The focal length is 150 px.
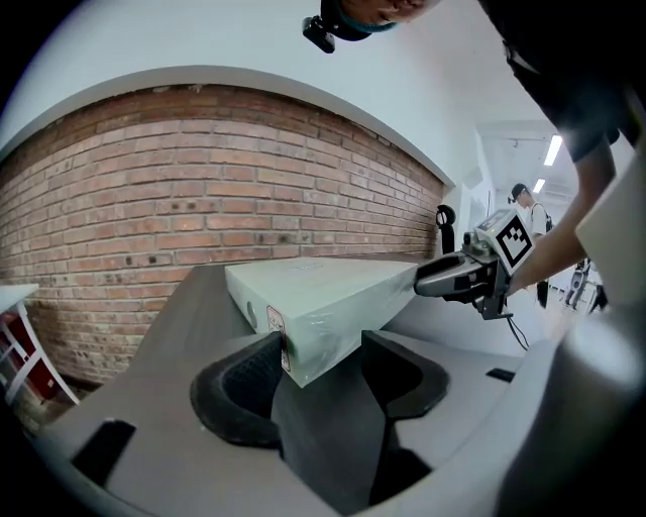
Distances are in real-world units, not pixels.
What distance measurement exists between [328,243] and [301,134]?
0.496 m

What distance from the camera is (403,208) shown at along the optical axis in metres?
0.961

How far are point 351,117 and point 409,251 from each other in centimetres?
98.6

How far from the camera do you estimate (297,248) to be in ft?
2.106

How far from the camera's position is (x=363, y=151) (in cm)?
69.4

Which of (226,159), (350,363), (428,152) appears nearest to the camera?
(350,363)

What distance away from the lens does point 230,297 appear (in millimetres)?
296

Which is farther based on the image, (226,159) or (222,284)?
(226,159)

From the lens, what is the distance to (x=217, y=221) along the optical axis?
459 mm

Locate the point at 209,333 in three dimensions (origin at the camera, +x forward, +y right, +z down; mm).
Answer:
(187, -181, 118)

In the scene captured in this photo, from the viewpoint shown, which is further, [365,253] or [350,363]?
[365,253]

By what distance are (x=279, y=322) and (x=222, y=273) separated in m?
0.439

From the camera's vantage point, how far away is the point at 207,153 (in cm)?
38.1

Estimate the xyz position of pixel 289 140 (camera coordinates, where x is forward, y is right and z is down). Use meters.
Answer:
(0.510, -0.149, -0.466)

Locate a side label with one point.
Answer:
(274,322)

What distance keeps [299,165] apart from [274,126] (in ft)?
0.607

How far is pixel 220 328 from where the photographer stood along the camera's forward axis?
0.669ft

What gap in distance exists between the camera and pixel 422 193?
1059 millimetres
